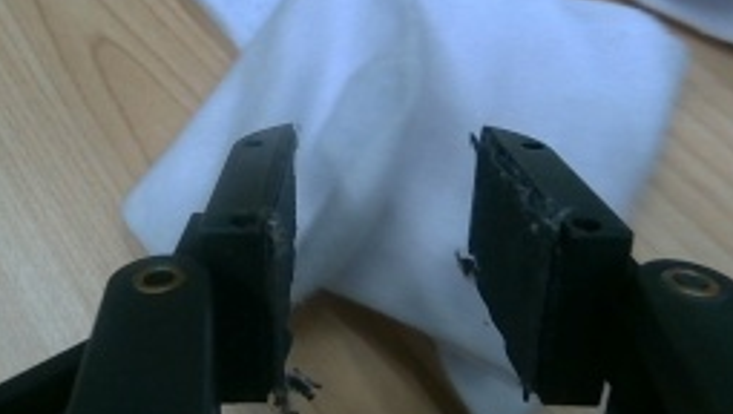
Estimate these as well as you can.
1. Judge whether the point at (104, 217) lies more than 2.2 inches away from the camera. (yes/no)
yes
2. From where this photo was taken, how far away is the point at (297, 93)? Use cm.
10.8 centimetres
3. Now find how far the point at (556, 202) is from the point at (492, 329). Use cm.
4.0 centimetres
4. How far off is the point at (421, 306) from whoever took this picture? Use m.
0.120 metres
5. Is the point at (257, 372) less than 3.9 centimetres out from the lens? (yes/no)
no
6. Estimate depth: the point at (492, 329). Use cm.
11.1 centimetres
